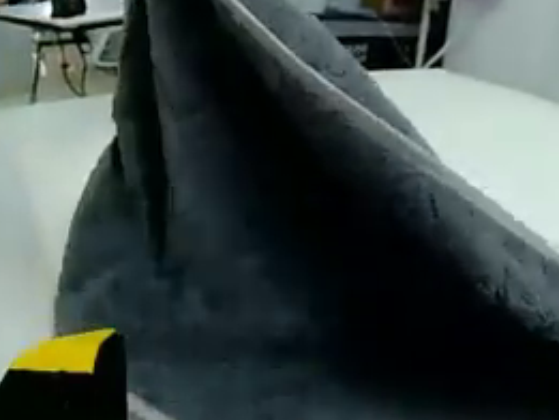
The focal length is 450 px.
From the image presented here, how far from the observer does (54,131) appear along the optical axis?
0.519 m

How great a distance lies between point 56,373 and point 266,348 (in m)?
0.139

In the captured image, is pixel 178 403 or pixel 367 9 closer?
pixel 178 403

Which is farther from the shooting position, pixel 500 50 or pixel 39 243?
pixel 500 50

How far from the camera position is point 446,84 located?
92.6cm

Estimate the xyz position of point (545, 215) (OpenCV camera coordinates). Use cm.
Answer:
(25.7, 1.3, 39.0)

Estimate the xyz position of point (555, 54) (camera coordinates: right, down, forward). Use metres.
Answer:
(1.539, -0.847, 2.093)

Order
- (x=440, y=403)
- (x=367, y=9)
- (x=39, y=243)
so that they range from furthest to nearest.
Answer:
(x=367, y=9) → (x=39, y=243) → (x=440, y=403)

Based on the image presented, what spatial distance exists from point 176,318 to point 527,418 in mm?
177

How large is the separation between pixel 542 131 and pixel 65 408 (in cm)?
76.7

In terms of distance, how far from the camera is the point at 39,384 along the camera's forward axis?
8.3 centimetres

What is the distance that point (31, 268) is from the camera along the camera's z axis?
287 mm

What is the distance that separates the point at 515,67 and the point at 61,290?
2.664 meters

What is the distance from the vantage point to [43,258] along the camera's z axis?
300 mm

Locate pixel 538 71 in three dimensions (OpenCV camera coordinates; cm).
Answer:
(146.9, -76.6, 219.5)

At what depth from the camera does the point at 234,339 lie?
219 mm

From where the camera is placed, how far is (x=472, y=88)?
91.2 cm

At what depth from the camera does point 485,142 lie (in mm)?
581

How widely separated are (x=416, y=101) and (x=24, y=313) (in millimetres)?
700

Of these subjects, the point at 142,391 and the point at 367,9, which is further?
the point at 367,9

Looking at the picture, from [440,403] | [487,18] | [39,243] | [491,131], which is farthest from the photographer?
[487,18]

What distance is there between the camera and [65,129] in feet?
1.726
